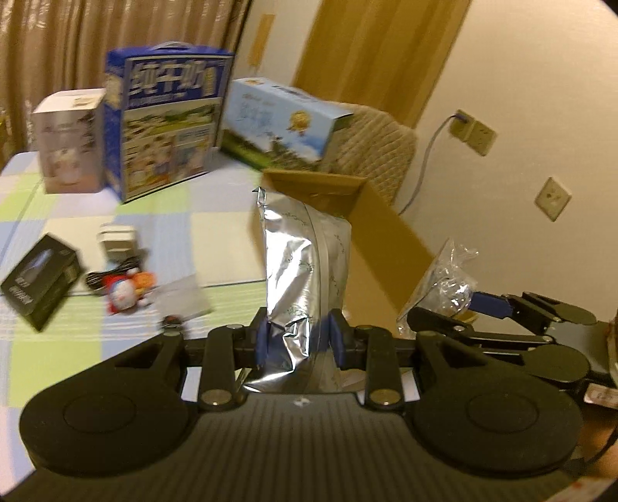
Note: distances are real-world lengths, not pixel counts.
**Question:** Distance of point x=325, y=92 relative to point x=224, y=175?
**Answer:** 14.9 inches

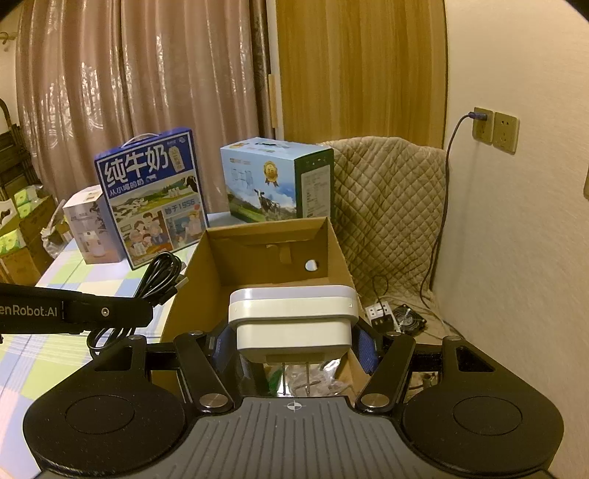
**Question:** Distance of point x=129, y=264 relative to point x=96, y=123?
**Answer:** 53.3 inches

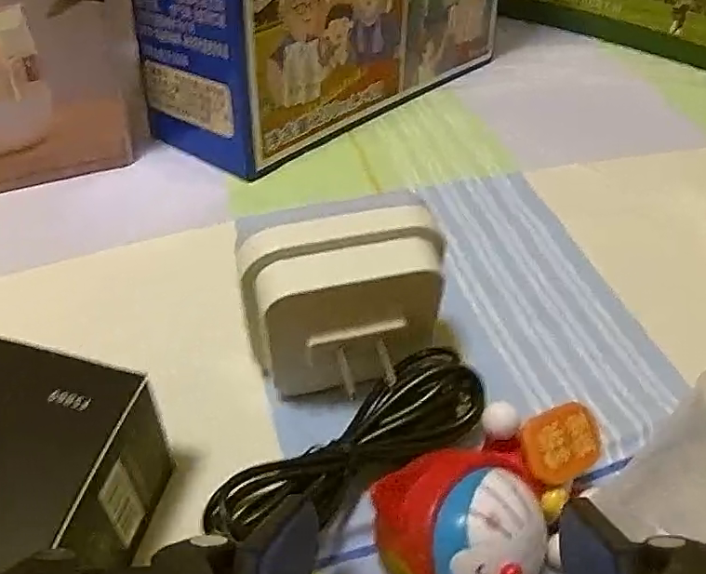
**Question:** Distance of point x=270, y=30 relative to point x=339, y=25?
**Answer:** 1.8 inches

